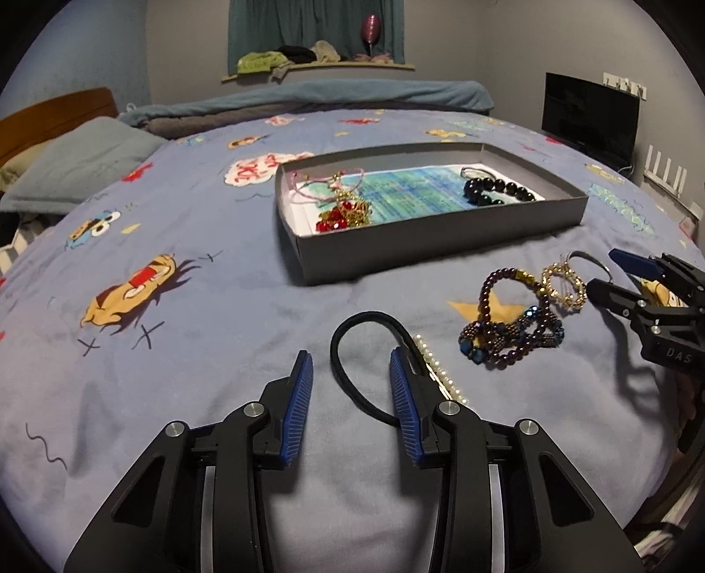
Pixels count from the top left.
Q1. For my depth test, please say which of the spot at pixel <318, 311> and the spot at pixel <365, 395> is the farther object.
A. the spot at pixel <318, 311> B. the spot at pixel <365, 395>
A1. A. the spot at pixel <318, 311>

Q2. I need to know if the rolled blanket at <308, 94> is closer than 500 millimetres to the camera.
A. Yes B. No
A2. B. No

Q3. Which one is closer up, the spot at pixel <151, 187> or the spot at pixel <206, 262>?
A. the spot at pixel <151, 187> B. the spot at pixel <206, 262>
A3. B. the spot at pixel <206, 262>

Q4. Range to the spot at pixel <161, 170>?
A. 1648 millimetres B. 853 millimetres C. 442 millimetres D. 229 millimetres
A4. C. 442 millimetres

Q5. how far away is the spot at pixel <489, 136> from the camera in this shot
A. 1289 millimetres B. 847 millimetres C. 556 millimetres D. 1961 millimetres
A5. C. 556 millimetres

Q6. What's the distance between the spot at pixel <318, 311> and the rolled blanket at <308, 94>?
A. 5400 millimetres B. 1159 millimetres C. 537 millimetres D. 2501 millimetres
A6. B. 1159 millimetres

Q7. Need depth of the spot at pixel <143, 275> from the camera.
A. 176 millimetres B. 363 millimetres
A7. A. 176 millimetres

